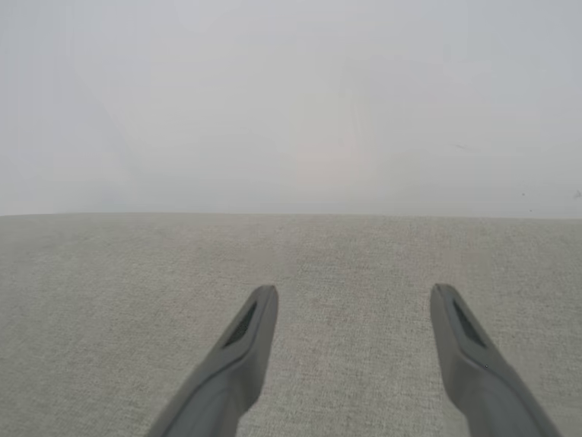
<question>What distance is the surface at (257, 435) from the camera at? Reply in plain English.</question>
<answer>About 167 mm from the camera.</answer>
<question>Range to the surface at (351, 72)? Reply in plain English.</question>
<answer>The camera is 438 mm from the surface at (351, 72).</answer>
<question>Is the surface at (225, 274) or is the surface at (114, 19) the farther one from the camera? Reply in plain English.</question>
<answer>The surface at (114, 19), I'd say.</answer>
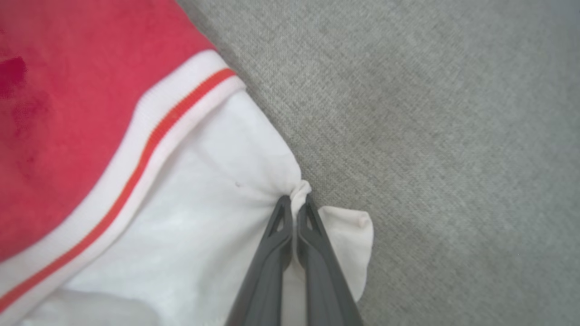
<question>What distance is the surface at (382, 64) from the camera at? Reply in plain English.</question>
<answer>About 105 mm from the camera.</answer>
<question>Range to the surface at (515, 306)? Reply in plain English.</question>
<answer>The camera is 102 mm from the surface at (515, 306).</answer>
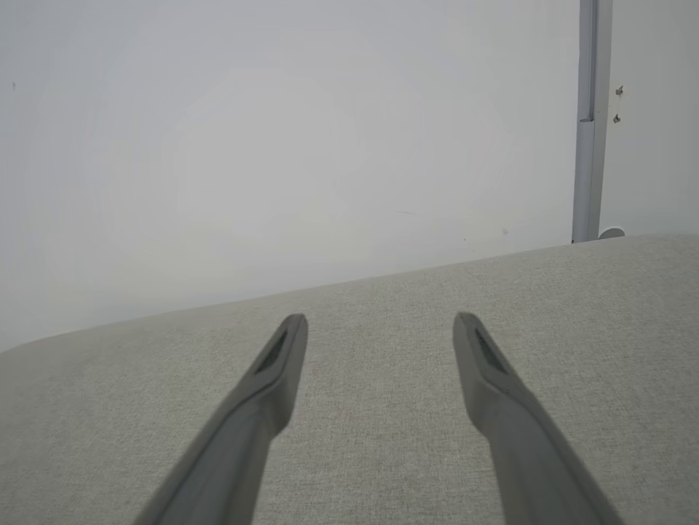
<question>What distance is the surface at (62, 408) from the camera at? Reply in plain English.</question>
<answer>About 364 mm from the camera.</answer>
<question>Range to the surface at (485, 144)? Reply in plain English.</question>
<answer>The camera is 487 mm from the surface at (485, 144).</answer>
